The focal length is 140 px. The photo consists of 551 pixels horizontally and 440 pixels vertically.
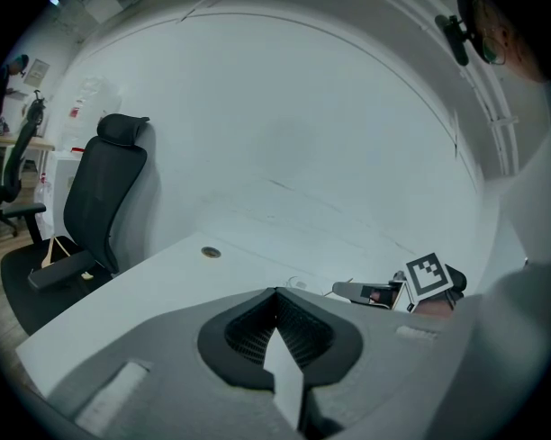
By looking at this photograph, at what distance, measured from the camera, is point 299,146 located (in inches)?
20.00

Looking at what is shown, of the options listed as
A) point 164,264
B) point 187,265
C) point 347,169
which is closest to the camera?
point 164,264

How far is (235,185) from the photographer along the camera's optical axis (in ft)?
1.718

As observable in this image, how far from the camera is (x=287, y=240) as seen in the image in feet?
1.862

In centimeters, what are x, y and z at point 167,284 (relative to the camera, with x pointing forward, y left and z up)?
(22.9, 23.2, -13.7)

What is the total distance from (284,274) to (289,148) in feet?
1.630

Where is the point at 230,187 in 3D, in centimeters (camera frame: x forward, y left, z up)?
(52.4, 18.2, 13.0)

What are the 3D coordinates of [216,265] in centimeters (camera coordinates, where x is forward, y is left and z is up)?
(37.9, 17.8, -13.8)

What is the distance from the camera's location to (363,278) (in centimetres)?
62.3

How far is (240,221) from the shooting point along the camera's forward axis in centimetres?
54.7

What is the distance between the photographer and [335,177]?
534mm

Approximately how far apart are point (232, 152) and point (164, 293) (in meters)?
0.513

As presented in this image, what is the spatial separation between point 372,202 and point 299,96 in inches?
22.97

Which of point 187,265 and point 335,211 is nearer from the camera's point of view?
point 187,265

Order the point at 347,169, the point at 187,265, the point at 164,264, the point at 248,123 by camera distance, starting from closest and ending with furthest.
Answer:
the point at 164,264
the point at 187,265
the point at 248,123
the point at 347,169

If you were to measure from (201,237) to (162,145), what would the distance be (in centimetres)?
47.2

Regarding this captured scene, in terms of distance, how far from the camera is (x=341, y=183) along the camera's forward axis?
538mm

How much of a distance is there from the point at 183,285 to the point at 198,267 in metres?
0.085

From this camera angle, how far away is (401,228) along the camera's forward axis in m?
0.587

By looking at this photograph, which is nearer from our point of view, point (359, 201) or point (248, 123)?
point (248, 123)

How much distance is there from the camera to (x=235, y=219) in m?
0.544

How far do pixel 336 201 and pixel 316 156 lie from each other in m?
0.207
